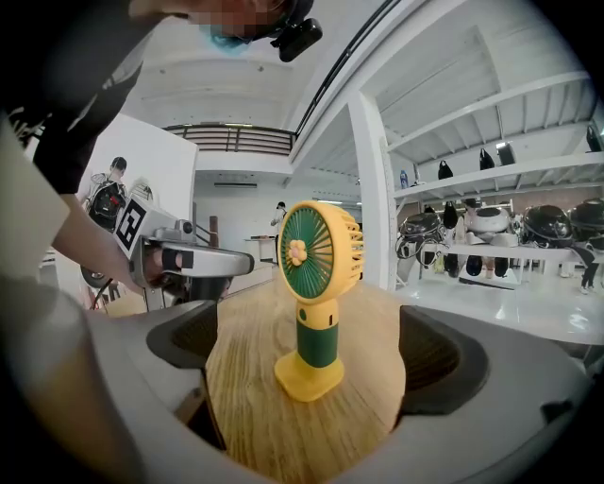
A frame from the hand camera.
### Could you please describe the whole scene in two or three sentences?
A wide-angle view shows a small yellow and green fan upright on a wooden tabletop in a bright, white-walled room. On the left, a person leans in and holds a grey device with a black and white marker on it. White shelves holding various dark and light items stand on the right, and a railing runs along an upper level in the background.

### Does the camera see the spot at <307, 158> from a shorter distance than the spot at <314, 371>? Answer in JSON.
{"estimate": false}

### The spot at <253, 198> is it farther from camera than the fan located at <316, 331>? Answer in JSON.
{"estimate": true}

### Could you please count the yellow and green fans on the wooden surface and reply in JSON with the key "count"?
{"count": 1}

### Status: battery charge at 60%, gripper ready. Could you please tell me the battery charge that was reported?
60%

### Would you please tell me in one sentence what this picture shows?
A small yellow and green fan stands on a wooden surface between the jaws of a gripper, with a person holding another device nearby.

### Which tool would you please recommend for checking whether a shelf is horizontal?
A spirit level.

